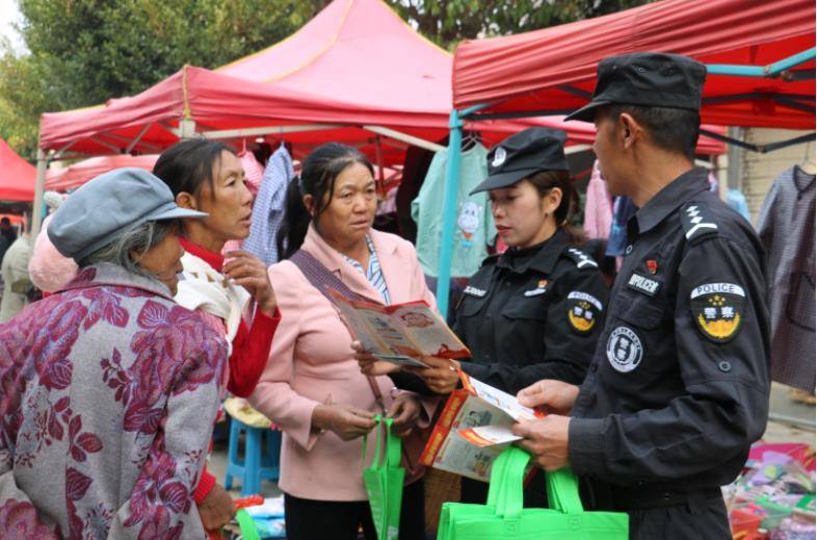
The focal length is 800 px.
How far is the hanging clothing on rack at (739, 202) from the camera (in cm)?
717.6
